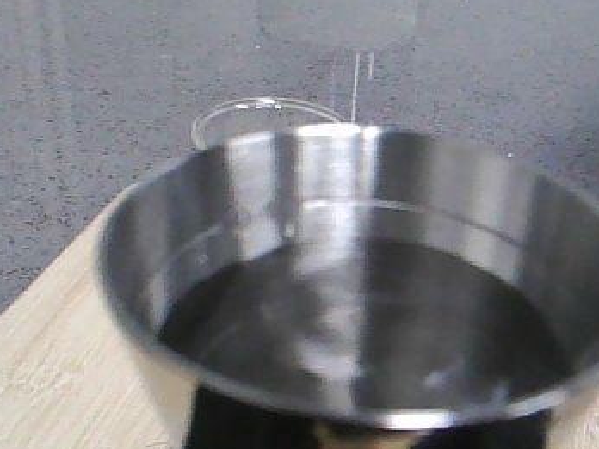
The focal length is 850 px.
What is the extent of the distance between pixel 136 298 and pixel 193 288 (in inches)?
0.51

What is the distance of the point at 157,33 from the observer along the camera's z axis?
55.5 centimetres

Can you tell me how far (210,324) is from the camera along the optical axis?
0.095m

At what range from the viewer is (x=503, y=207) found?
0.096 m

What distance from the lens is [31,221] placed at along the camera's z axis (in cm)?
35.8

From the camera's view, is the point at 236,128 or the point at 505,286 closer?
the point at 505,286

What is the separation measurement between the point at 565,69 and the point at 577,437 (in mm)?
351

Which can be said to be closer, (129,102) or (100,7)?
(129,102)

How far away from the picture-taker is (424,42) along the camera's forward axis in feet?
1.871

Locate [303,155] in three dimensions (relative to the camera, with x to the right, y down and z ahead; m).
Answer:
(0.001, -0.008, 0.099)

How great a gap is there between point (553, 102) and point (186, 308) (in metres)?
0.440

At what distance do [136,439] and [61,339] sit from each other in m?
0.050

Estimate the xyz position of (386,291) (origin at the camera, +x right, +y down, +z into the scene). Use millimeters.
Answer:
(10, 8, 102)

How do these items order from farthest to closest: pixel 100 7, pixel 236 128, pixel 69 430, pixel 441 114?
pixel 100 7, pixel 441 114, pixel 236 128, pixel 69 430

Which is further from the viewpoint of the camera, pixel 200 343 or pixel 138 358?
pixel 200 343

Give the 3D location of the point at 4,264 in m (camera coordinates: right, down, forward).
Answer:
(-0.112, 0.015, 0.332)

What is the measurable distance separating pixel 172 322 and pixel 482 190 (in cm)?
3.8

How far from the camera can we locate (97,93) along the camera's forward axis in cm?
47.0

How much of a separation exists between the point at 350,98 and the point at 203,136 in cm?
9.9

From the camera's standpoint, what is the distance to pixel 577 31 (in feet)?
1.988

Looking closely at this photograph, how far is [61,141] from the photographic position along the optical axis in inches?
16.50

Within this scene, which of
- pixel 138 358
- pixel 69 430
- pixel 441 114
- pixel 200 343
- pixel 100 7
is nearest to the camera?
pixel 138 358

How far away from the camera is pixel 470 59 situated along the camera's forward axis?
21.52 inches
